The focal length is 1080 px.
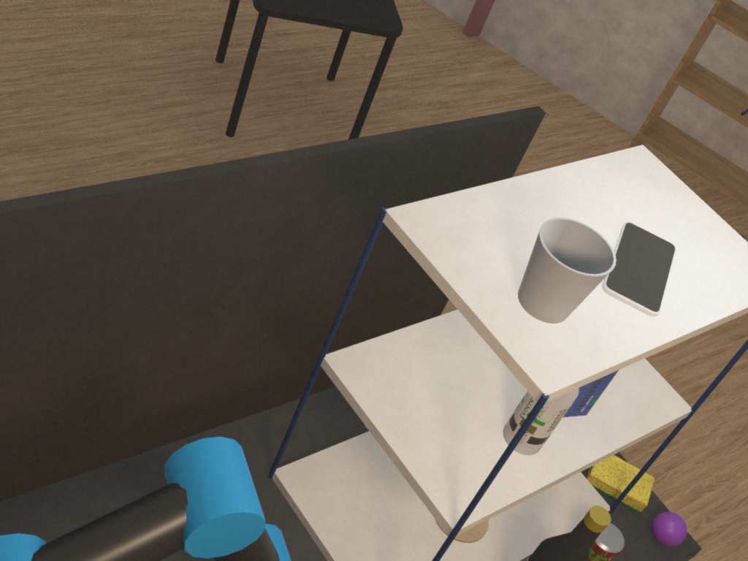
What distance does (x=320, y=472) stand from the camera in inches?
65.28

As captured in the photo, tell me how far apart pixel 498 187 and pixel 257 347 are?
680 mm

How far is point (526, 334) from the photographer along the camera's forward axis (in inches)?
47.26

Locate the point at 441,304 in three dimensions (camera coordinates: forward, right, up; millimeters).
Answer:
(2208, 138, -50)

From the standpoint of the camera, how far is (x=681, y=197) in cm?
150.5

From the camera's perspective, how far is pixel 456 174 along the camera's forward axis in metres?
1.870

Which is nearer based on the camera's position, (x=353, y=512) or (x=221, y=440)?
(x=221, y=440)

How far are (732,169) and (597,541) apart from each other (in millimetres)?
2282

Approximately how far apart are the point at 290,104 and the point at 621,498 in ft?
6.714

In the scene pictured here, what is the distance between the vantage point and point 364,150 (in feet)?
5.447

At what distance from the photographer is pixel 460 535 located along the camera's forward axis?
165.3cm

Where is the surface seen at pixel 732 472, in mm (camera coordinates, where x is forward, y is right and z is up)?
(2905, 965, -517)

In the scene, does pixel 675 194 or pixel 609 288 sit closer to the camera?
pixel 609 288

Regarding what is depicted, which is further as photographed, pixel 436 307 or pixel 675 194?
pixel 436 307

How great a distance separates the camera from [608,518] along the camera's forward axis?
54.76 inches

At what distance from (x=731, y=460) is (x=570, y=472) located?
1.665 metres

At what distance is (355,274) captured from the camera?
1347mm
